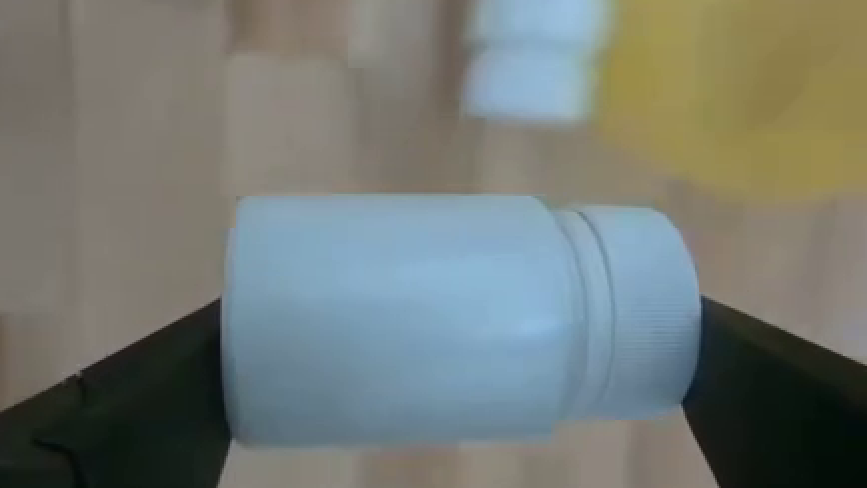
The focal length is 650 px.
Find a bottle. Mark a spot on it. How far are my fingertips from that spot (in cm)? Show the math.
Where the fingertips would meet: pixel (461, 318), depth ~ 10.9 cm
Bottle: pixel (442, 317), depth ~ 8.8 cm
Forward = object depth - fingertip depth = 8.8 - 10.9 = -2.1 cm
Right of the fingertips ~ -0.5 cm
Down from the fingertips ~ -0.4 cm
Total distance = sqrt(forward**2 + right**2 + down**2) = sqrt((-2.1)**2 + (-0.5)**2 + (-0.4)**2) = 2.2 cm
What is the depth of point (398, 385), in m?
0.088
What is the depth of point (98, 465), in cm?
6.3
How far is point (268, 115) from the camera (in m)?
0.198
